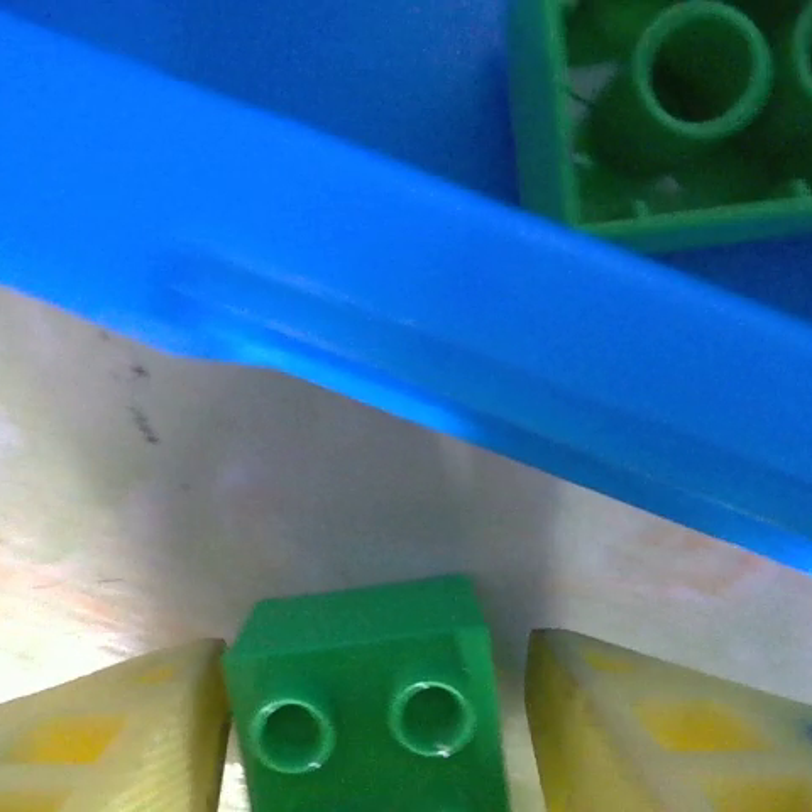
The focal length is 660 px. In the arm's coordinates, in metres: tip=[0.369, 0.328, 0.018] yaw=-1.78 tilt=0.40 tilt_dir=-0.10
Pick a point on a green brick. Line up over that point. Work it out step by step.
Green brick: pixel (362, 713)
Going straight down, the gripper lands at: (379, 665)
Error right in the image ≈ -0.002 m
Error up in the image ≈ 0.003 m
Image right, in the arm's axes = (cos(yaw), sin(yaw)) = (cos(-1.78), sin(-1.78)) = (-0.208, -0.978)
Image up, in the arm's axes = (-sin(yaw), cos(yaw)) = (0.978, -0.208)
Move = error right × image right + error up × image up = -0.002 × (-0.208, -0.978) + 0.003 × (0.978, -0.208) = (0.003, 0.001) m
New position = tip + move = (0.369, 0.328) + (0.003, 0.001) = (0.372, 0.329) m
Length of the move = √(0.003² + 0.001²) = 0.003 m
Lined up to begin with (within 0.02 m)? 0.003 < 0.02, so yes
